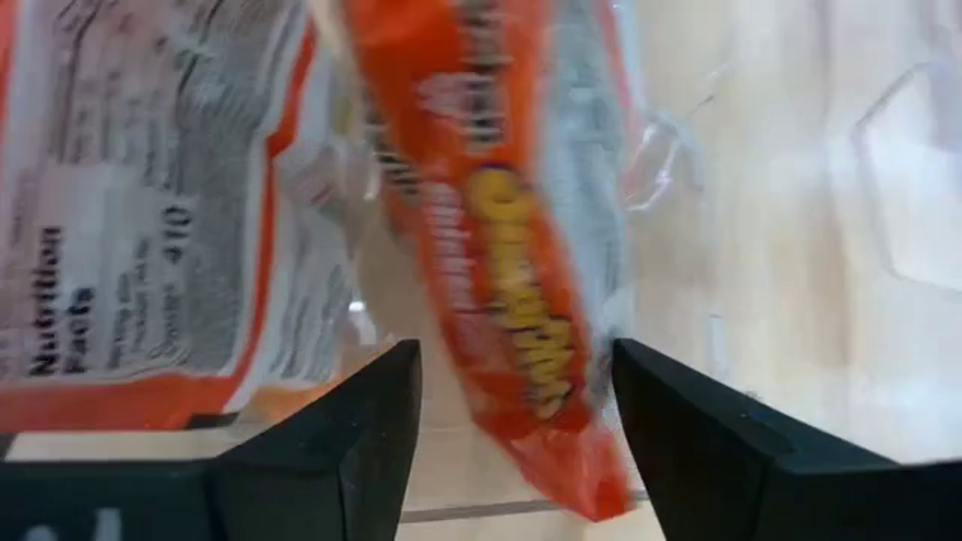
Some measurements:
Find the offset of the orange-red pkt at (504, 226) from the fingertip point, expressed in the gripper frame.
Reaching the orange-red pkt at (504, 226) means the fingers travel 0.2 in left, 1.3 in up and 0.4 in back.

